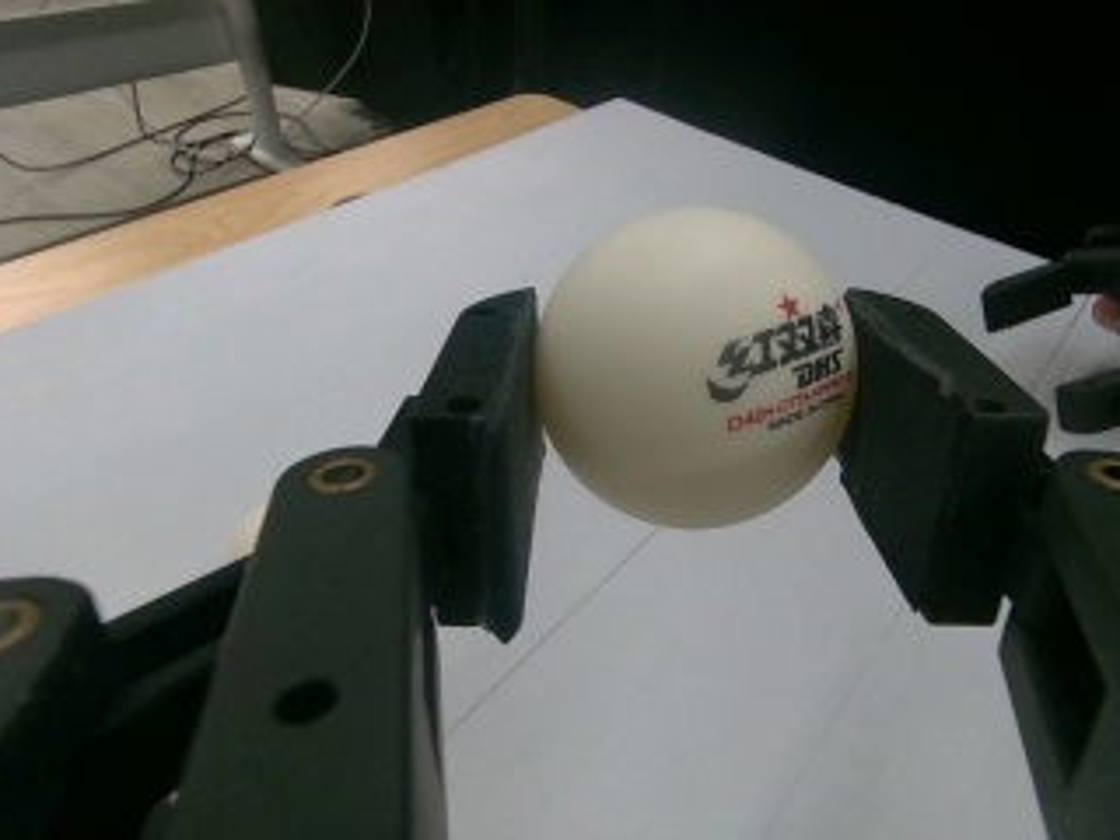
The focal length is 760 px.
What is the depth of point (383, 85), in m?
1.840
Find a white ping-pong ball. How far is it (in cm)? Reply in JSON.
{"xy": [694, 369], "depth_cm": 9.5}
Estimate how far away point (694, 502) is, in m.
0.103
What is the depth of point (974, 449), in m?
0.081
